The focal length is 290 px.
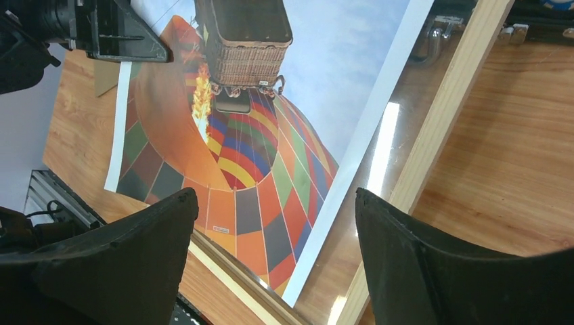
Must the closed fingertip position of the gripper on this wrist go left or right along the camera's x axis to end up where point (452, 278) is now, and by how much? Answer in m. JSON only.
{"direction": "right", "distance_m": 0.041}

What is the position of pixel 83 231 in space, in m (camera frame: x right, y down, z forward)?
(-0.401, 0.142, 0.575)

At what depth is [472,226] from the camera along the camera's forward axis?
23.5cm

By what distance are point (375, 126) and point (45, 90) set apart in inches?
32.99

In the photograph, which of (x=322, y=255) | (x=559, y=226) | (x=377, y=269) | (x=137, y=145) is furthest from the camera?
(x=137, y=145)

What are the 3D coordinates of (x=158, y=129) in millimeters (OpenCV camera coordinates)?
(-151, -37, 347)

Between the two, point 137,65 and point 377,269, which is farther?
point 137,65

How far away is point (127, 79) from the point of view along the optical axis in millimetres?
340

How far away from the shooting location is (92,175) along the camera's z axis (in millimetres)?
591

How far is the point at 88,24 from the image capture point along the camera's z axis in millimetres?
313

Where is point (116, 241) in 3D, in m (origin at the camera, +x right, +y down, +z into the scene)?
(-0.048, 0.023, 0.082)

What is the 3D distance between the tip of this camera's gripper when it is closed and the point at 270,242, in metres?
0.185

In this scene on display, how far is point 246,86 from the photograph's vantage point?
0.297 metres

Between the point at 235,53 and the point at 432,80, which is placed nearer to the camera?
the point at 432,80

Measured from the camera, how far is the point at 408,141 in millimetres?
245

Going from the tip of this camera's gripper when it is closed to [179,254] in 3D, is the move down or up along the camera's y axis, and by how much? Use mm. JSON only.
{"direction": "down", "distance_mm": 23}

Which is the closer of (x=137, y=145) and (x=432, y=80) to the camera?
(x=432, y=80)

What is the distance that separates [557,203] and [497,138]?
60mm

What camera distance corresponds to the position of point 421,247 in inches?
2.97

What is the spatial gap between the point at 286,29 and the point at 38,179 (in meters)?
0.811

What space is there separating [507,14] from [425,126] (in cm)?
8.6

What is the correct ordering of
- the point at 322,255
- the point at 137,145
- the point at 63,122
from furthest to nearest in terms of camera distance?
the point at 63,122
the point at 137,145
the point at 322,255

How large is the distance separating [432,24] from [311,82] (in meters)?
0.108

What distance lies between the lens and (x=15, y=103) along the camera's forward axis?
0.689 metres

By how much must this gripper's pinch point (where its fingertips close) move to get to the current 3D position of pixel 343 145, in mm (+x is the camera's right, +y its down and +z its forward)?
(60, -32, 117)

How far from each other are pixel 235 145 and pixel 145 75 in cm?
13.5

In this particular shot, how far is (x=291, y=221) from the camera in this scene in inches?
11.88
